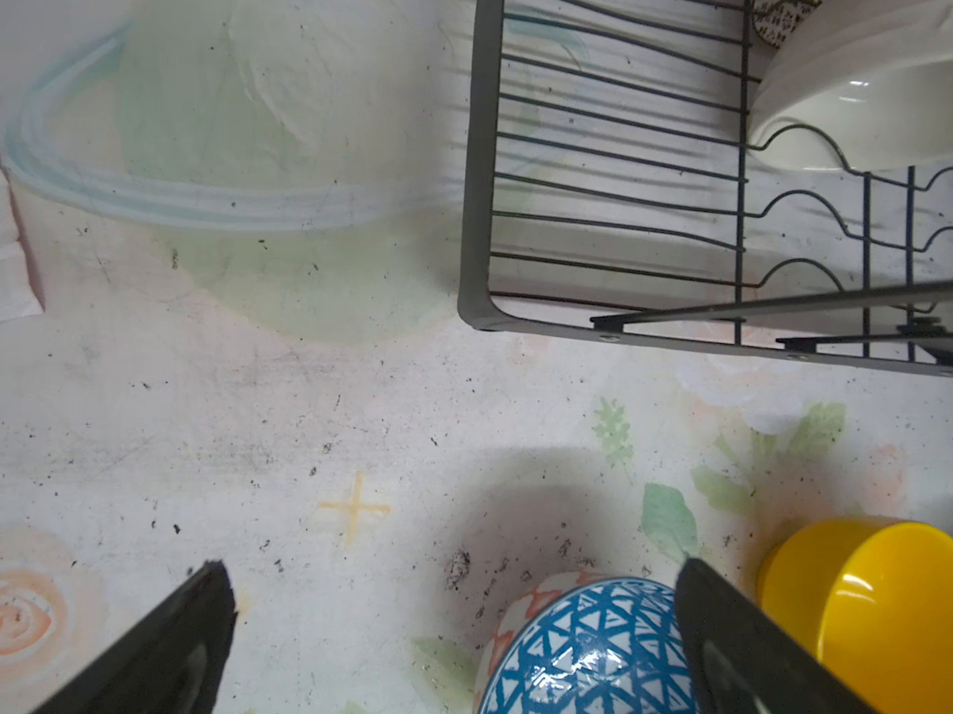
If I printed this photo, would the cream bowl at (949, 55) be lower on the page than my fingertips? No.
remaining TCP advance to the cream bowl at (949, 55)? 12.3 centimetres in the pointing direction.
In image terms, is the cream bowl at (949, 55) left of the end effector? No
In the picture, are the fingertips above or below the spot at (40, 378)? In the picture, the fingertips are below the spot at (40, 378).
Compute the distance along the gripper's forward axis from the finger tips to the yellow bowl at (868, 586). Looks like 10.2 centimetres.
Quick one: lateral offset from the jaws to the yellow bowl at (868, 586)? Roughly 23.3 centimetres right for the yellow bowl at (868, 586).
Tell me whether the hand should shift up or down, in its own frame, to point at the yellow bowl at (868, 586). In gripper coordinates, pointing straight at the yellow bowl at (868, 586) requires the gripper to move down.
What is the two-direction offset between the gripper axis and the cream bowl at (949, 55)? The alignment correction needed for the cream bowl at (949, 55) in the tool frame is 18.0 centimetres right and 9.8 centimetres up.
